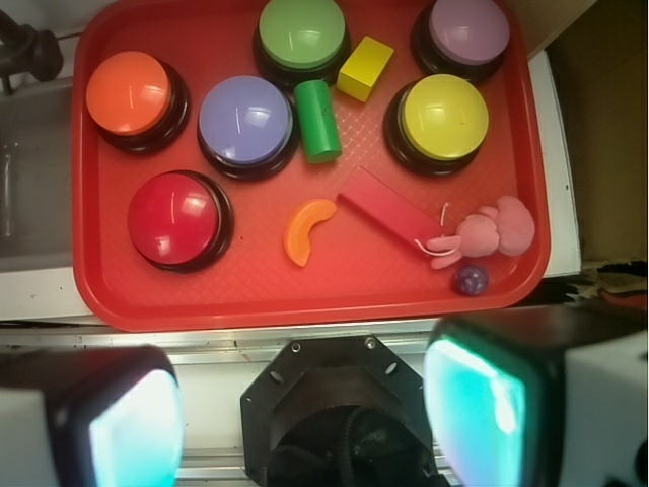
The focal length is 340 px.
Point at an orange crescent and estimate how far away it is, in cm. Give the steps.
Location: (297, 227)
Edges: (289, 257), (322, 199)
Apparent size = sqrt((322 - 289)**2 + (257 - 199)**2) = 67 px
True size ~ 5.6 cm
Depth = focal length * true size / apparent size = 340 * 5.6 / 67 = 28.4 cm
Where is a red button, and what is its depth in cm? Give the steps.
Location: (177, 218)
Edges: (128, 221), (232, 221)
Apparent size = 232 - 128 = 104 px
True size ~ 8.0 cm
Depth = focal length * true size / apparent size = 340 * 8.0 / 104 = 26.2 cm
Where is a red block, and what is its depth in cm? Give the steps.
Location: (389, 212)
Edges: (347, 180), (430, 239)
Apparent size = sqrt((430 - 347)**2 + (239 - 180)**2) = 102 px
True size ~ 8.5 cm
Depth = focal length * true size / apparent size = 340 * 8.5 / 102 = 28.3 cm
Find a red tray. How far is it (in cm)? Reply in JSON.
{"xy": [101, 293], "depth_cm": 27.5}
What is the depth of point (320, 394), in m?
0.222
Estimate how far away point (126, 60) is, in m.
0.258
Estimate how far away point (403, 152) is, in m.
0.281
